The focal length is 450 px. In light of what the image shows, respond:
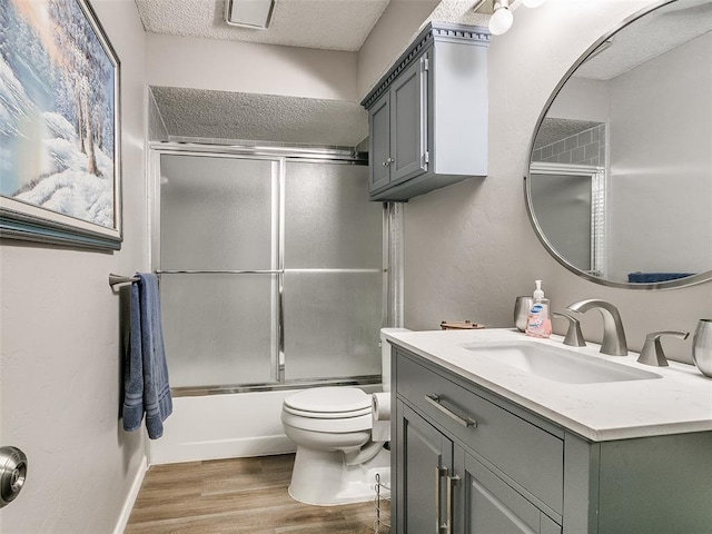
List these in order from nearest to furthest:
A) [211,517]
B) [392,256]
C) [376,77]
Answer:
[211,517] < [376,77] < [392,256]

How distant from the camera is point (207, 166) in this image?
9.04 feet

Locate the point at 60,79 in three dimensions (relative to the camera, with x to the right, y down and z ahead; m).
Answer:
(-0.75, -0.48, 1.15)

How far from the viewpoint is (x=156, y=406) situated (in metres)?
1.91

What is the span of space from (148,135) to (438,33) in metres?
1.70

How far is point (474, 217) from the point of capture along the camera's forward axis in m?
2.01

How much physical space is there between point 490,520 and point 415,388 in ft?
1.47

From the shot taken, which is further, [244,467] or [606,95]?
[244,467]

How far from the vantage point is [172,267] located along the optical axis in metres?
2.68

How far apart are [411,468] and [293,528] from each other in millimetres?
878

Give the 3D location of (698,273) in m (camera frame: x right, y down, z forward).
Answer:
(0.78, 0.01, 1.03)

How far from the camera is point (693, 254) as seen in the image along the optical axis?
105 centimetres

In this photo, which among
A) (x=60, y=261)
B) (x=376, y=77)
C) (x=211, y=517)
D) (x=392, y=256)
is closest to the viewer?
(x=60, y=261)

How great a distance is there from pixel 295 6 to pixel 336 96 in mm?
616

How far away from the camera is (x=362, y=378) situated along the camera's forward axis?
301 cm

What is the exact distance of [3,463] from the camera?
692 millimetres

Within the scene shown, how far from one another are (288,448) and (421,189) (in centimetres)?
173

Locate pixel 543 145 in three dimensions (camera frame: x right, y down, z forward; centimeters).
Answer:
(65, -42, 157)

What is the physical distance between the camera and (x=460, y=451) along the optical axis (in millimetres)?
1062

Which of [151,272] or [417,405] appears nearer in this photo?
[417,405]

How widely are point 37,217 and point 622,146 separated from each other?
4.81 ft

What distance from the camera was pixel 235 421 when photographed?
2732mm

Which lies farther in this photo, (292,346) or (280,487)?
(292,346)
